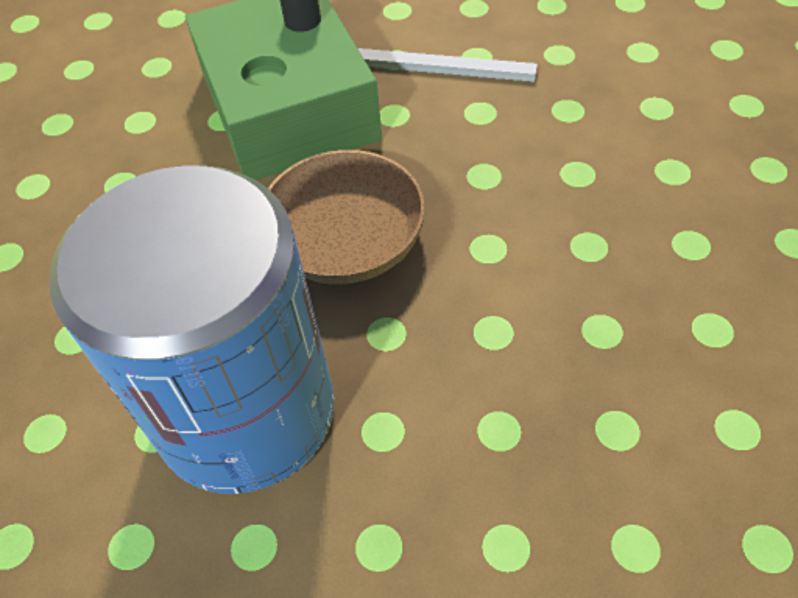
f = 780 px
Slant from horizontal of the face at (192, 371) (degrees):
90
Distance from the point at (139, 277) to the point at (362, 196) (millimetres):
172
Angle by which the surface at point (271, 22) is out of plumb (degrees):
90
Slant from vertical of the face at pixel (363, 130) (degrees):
0
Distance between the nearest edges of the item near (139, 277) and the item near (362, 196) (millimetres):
25
